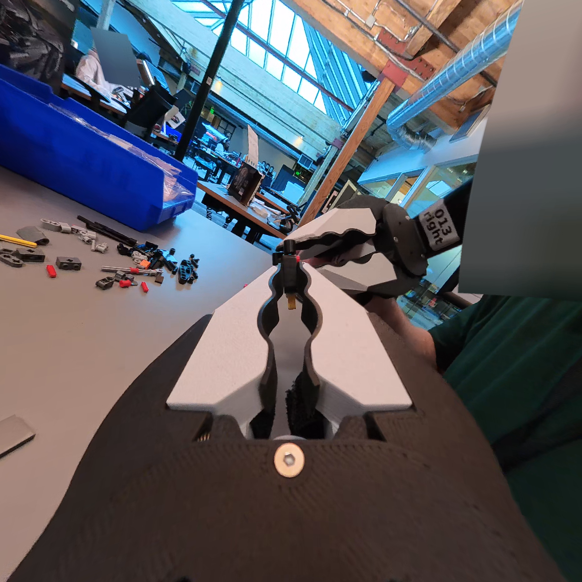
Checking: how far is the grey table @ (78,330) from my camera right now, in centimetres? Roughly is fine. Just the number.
19
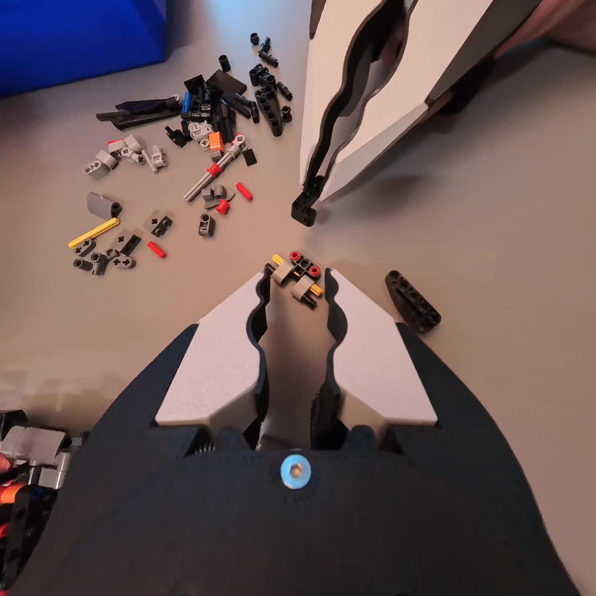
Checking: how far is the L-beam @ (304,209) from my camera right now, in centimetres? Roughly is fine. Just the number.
14
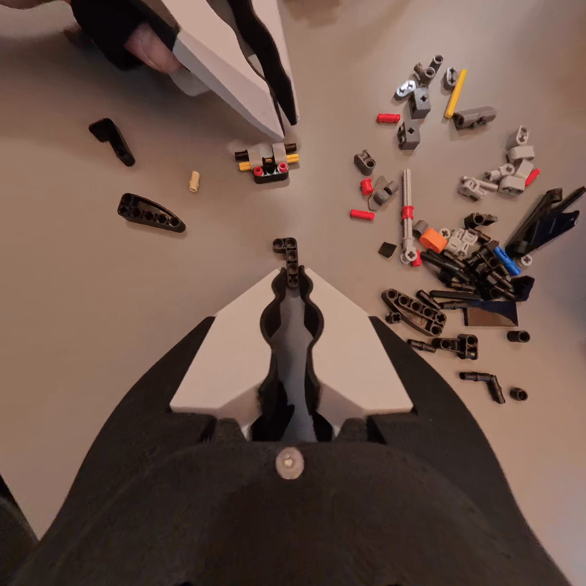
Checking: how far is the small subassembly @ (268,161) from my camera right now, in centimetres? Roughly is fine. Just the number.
16
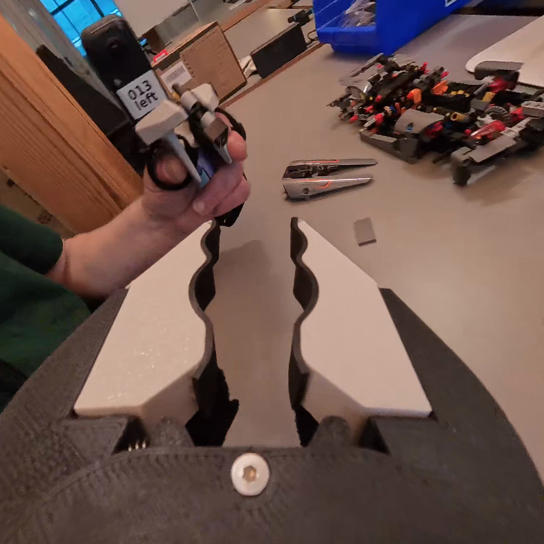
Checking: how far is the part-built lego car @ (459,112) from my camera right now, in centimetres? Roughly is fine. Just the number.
32
